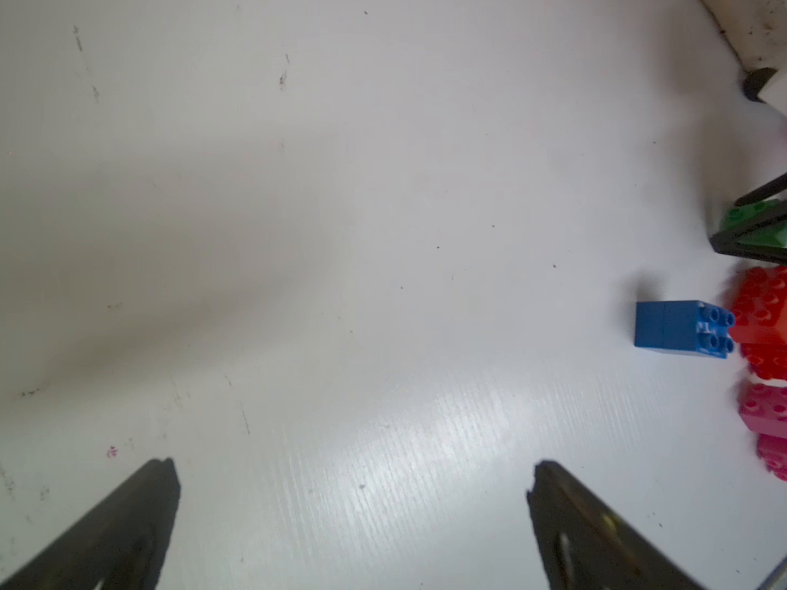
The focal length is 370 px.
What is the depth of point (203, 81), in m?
0.192
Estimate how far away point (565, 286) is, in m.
0.253
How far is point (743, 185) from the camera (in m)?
0.327
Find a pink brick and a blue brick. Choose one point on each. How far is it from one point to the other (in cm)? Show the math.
Pink brick: pixel (779, 411), depth: about 27.6 cm
Blue brick: pixel (677, 326), depth: about 24.4 cm
Difference across the image: about 12.3 cm
Depth difference = 27.6 - 24.4 = 3.2 cm
Total distance = sqrt(difference across the image^2 + depth difference^2) = sqrt(12.3^2 + 3.2^2) = 12.7 cm
